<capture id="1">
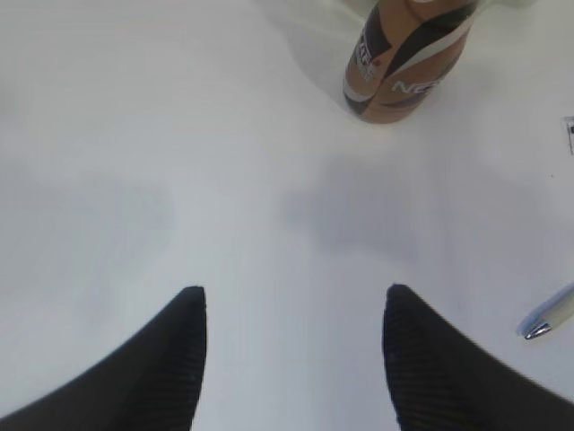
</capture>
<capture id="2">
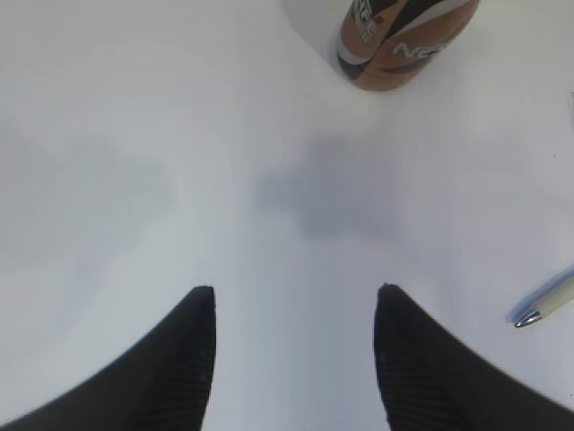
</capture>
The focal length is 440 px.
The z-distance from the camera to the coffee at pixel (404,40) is 8.9 inches.
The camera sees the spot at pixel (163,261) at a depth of 10.4 inches.
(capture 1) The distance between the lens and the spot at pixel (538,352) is 11.9 inches.
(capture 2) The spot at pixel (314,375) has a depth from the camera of 10.6 inches.
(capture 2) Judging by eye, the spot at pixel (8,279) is 9.9 inches from the camera.
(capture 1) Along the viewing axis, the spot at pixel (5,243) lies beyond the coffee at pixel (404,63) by 1.7 inches.
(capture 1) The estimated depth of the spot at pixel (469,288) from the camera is 12.1 inches.
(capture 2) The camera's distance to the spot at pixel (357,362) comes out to 10.7 inches.
